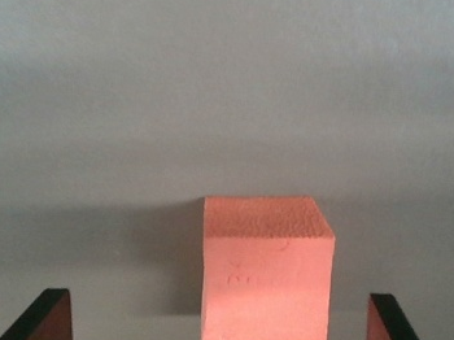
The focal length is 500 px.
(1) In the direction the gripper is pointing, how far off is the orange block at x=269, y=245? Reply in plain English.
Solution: Roughly 57 millimetres.
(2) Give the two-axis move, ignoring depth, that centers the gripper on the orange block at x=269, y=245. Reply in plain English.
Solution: Approximately 18 millimetres to the right and 7 millimetres up.
